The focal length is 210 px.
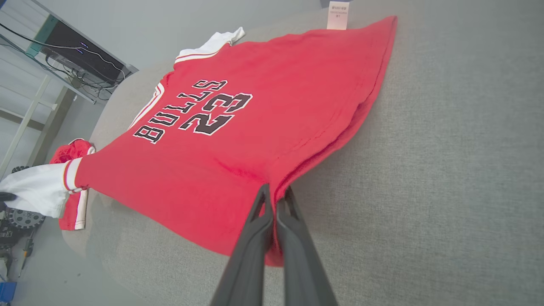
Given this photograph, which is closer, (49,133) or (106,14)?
(106,14)

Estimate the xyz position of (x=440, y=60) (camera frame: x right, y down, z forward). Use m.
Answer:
(0.176, -0.094, 0.211)

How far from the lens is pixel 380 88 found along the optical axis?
8.77 inches

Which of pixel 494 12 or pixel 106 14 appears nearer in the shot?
pixel 494 12

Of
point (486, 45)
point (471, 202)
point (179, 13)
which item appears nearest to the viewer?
point (471, 202)

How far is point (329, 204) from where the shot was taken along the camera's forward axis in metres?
0.205

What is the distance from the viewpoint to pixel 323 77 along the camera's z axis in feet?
0.802

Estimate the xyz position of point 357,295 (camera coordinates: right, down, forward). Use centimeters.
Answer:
(7.3, 12.3, 17.5)

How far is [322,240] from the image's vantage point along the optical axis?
0.199m

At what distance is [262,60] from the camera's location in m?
0.314

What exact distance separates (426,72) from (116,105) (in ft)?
2.229

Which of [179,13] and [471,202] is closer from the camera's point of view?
[471,202]

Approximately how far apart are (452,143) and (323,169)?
115 millimetres

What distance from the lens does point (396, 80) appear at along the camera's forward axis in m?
0.221

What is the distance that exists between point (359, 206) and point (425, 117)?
10.6 cm

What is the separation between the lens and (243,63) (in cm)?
33.0

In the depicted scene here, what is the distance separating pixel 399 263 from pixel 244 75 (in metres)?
0.288

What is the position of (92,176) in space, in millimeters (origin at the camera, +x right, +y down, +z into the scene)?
(-202, 29, 230)

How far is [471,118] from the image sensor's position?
180mm

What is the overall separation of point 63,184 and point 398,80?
1.313 ft

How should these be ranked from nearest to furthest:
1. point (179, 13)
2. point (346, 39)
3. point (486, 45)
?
point (486, 45)
point (346, 39)
point (179, 13)

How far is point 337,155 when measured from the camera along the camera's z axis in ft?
0.713

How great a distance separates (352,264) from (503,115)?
18.3 cm
